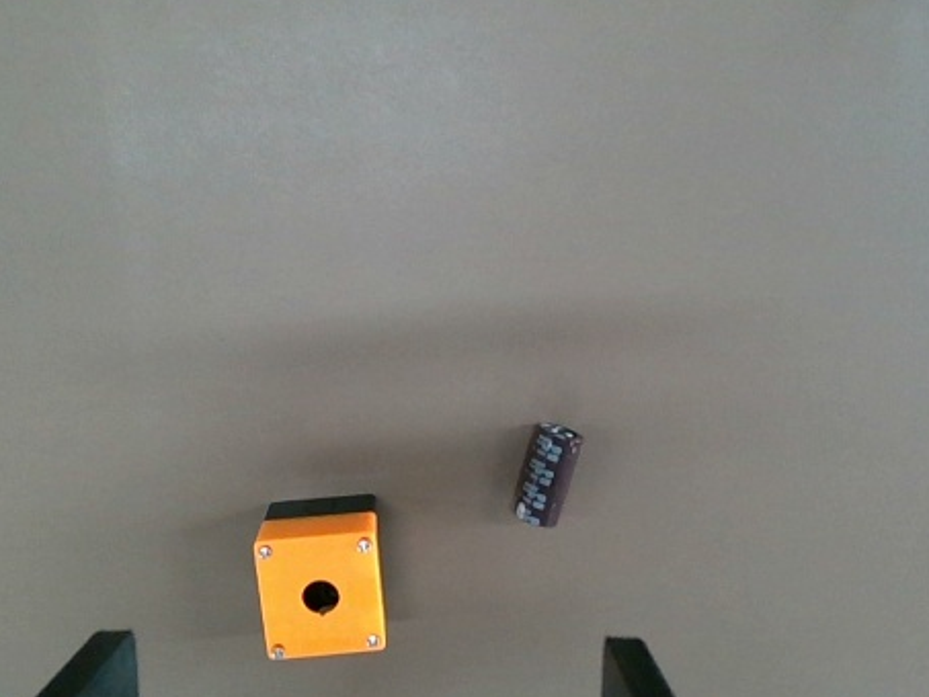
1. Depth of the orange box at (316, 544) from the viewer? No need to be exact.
0.47 metres
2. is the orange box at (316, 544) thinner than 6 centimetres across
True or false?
false
